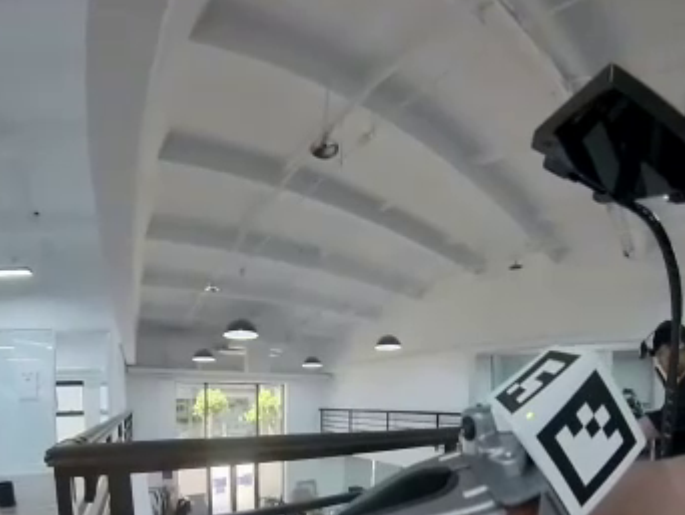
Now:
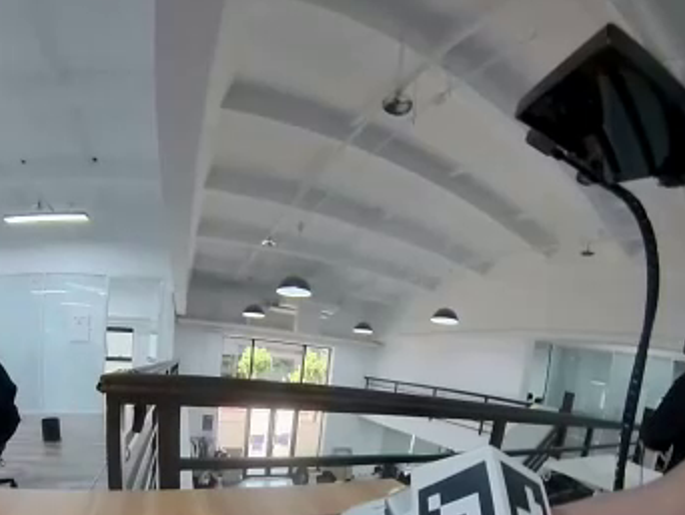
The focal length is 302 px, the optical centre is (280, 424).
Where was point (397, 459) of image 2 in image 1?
[359, 493]
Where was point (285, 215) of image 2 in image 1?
[227, 260]
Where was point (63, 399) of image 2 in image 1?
[15, 460]
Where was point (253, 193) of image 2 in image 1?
[194, 241]
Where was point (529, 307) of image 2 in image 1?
[467, 324]
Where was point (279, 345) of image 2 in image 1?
[232, 386]
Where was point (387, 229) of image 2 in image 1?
[325, 266]
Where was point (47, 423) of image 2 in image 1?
[0, 488]
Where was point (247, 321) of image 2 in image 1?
[198, 366]
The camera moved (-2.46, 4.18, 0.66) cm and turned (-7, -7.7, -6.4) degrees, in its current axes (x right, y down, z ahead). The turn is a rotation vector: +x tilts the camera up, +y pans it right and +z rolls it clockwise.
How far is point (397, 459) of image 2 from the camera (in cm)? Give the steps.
Same point in image 1: (359, 493)
Lens distortion: small
Corrected for the turn = (359, 493) rotated by (7, 7.7, 6.4) degrees = (395, 468)
Shift in y = 468 - 459 = 9 px, too small to triangulate
Estimated depth ≈ 101.2 cm
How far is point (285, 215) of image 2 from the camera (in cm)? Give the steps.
Same point in image 1: (227, 260)
Lens distortion: too large to triangulate
Estimated depth ≈ 376.8 cm
